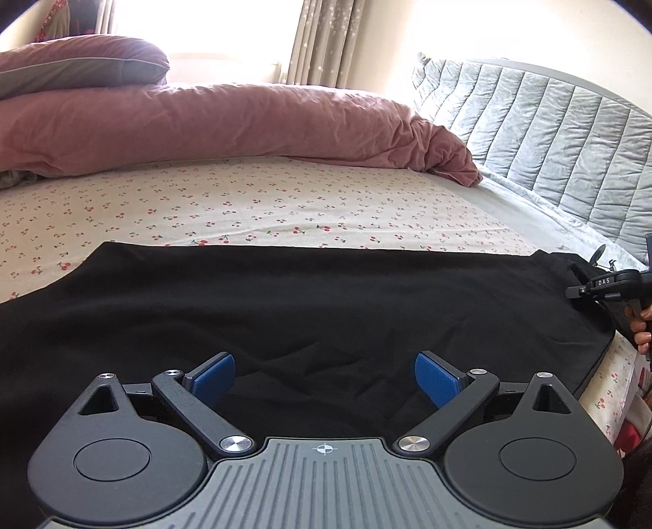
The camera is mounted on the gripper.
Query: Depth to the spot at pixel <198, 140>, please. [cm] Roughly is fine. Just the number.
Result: 53
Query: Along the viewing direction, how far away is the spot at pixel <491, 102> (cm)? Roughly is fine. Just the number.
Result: 115
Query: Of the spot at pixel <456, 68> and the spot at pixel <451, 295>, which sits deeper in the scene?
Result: spot at pixel <456, 68>
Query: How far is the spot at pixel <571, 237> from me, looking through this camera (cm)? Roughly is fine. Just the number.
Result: 81
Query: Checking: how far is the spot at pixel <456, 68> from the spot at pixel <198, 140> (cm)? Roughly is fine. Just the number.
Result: 158
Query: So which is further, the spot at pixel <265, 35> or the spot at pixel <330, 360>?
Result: spot at pixel <265, 35>
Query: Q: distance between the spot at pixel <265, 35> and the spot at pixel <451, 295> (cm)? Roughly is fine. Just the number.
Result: 260
